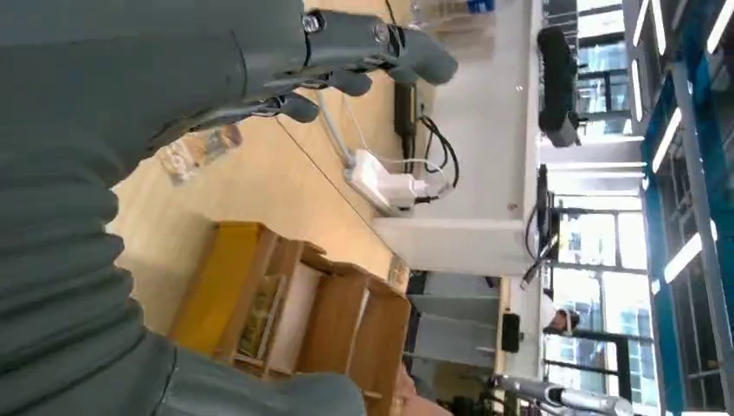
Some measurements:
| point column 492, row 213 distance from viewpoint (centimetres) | 64.6 |
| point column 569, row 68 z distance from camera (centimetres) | 62.2 |
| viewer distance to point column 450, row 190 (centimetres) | 69.4 |
